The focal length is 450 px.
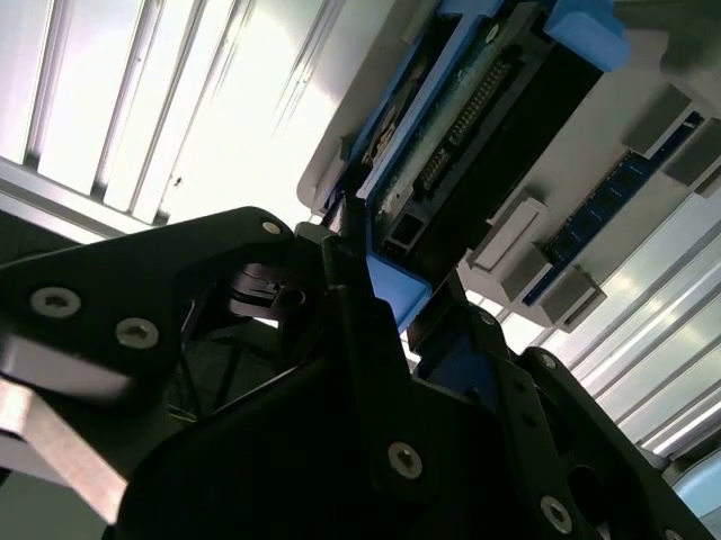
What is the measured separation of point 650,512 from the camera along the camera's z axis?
80 mm

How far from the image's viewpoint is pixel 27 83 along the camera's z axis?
24.6 centimetres

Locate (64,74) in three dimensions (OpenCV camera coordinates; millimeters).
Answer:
(-162, -107, 244)

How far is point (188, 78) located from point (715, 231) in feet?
1.12

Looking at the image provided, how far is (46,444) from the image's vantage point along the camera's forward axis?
0.201 feet

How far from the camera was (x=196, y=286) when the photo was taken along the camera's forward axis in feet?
0.29

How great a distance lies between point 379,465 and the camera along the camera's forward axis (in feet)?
0.20

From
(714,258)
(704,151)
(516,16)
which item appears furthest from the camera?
(714,258)

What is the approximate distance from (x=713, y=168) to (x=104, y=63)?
1.098 feet

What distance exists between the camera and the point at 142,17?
23.0 cm

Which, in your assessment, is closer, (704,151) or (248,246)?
(248,246)

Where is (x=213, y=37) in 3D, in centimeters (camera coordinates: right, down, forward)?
(-7.7, -12.2, 23.5)

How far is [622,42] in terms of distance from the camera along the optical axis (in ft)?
0.29

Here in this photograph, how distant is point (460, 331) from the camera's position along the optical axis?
0.12 meters

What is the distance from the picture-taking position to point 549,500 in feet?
0.22

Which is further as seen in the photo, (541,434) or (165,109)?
(165,109)

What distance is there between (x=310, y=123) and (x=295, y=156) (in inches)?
0.87

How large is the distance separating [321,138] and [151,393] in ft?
0.72

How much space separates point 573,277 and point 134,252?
0.921 ft

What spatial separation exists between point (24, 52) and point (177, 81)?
0.266ft

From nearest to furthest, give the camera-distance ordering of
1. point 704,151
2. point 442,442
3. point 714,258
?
point 442,442, point 704,151, point 714,258

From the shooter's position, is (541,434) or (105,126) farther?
(105,126)

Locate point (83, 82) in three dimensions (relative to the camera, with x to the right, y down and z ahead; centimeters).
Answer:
(-15.3, -10.3, 24.6)
